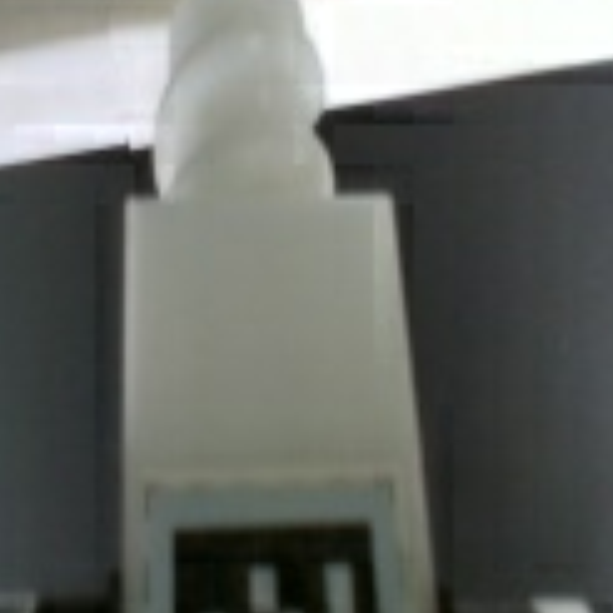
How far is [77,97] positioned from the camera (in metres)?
0.19

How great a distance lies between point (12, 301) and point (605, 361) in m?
0.21

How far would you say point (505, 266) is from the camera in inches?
10.64

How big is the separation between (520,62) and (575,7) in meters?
0.01

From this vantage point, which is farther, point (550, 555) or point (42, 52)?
point (550, 555)

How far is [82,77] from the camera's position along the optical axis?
7.46 inches

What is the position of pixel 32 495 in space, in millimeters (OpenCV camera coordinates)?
(-112, 44, 315)

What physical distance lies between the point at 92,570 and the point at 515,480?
17.7 centimetres

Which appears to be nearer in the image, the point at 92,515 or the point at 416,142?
the point at 416,142

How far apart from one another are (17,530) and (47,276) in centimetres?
9.2

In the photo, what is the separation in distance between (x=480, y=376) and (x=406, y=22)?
122 millimetres

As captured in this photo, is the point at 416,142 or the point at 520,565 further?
the point at 520,565

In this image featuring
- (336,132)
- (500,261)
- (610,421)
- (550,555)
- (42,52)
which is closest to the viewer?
(42,52)

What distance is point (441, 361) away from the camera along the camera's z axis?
0.29 meters

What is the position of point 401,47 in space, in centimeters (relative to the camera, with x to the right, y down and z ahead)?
(2.3, -3.6, 19.3)

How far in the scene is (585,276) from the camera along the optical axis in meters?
0.27

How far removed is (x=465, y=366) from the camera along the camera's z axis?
0.29 metres

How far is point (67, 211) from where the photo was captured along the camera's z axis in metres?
0.25

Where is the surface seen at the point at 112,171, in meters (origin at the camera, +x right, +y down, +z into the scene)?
(-0.062, -0.024, 0.246)

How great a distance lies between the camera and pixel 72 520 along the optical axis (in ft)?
1.06

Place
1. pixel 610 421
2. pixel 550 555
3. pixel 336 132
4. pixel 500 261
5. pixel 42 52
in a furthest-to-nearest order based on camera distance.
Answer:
pixel 550 555 > pixel 610 421 > pixel 500 261 > pixel 336 132 > pixel 42 52

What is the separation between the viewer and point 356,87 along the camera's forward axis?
19.8 cm

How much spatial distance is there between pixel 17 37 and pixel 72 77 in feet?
0.05
